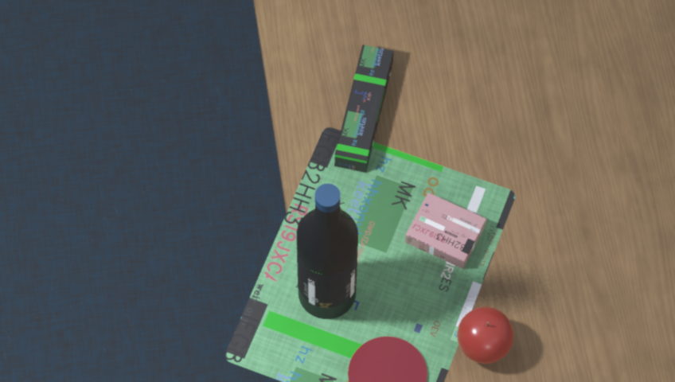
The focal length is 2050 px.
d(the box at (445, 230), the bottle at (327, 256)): 0.26 meters.
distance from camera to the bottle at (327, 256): 2.48 meters.
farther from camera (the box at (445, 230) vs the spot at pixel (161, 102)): The spot at pixel (161, 102).
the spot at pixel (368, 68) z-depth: 2.77 meters.
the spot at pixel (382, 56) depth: 2.78 meters.
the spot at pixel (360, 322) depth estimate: 2.65 meters.
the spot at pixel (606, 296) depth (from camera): 2.67 meters.
